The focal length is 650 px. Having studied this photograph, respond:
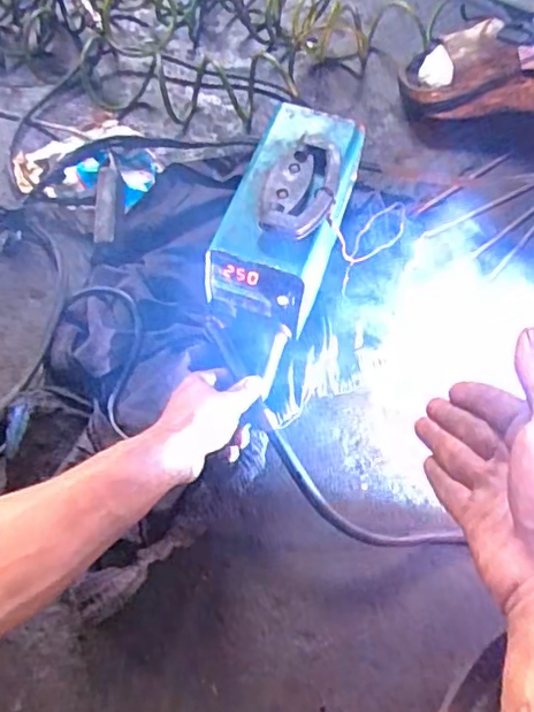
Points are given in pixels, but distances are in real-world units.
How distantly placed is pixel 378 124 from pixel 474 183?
15.6 centimetres

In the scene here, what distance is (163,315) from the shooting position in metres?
0.702

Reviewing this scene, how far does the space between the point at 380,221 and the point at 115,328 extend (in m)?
0.313

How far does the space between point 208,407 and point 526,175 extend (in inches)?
21.36

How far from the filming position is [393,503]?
0.674 meters

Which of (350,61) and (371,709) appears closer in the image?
(371,709)

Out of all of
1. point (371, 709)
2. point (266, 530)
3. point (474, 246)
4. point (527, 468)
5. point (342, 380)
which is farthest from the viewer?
point (474, 246)

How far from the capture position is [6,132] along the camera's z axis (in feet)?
2.818

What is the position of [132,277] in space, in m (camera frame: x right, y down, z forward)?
(-0.149, -0.089, 0.718)

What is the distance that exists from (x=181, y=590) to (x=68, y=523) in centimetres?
21.2

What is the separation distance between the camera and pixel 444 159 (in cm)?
84.9

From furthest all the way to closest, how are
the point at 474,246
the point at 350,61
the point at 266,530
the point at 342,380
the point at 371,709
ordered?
the point at 350,61
the point at 474,246
the point at 342,380
the point at 266,530
the point at 371,709

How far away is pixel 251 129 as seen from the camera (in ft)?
2.813

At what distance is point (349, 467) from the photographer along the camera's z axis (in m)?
0.685

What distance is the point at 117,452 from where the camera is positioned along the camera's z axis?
498mm

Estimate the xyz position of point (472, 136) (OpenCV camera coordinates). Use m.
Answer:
(0.287, -0.308, 0.865)

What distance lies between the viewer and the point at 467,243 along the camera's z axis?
796 millimetres

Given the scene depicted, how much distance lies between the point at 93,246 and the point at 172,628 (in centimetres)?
41.9

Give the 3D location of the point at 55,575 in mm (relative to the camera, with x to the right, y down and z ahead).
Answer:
(-134, 138, 434)

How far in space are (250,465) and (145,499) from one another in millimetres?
177

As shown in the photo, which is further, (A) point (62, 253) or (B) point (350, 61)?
(B) point (350, 61)

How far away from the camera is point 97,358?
0.681 meters

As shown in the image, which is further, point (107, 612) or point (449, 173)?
point (449, 173)
